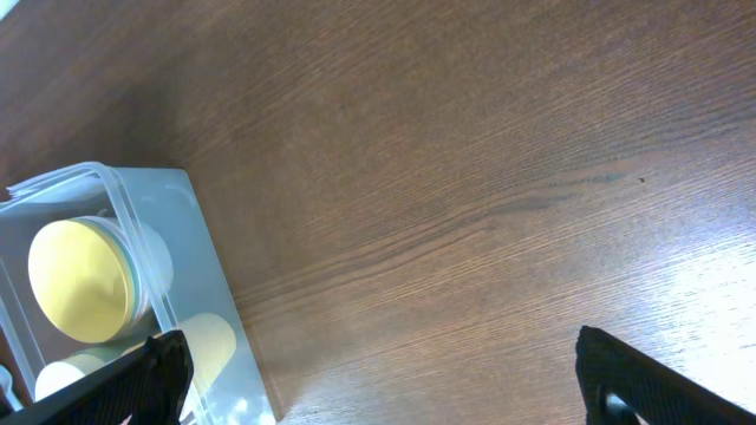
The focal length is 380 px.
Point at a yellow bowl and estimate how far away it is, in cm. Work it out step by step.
Pixel: (79, 273)
Endpoints: (61, 221), (101, 342)
Apparent span = √((101 - 61)² + (342 - 221)²) = 127 px
Physical span ≈ 11.8 cm
Depth = focal length × physical span / apparent span = 380 × 11.8 / 127 = 35.3 cm
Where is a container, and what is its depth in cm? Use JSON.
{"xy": [139, 198], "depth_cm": 31.2}
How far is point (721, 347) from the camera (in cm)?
28.0
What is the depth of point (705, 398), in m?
0.06
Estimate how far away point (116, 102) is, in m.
0.40
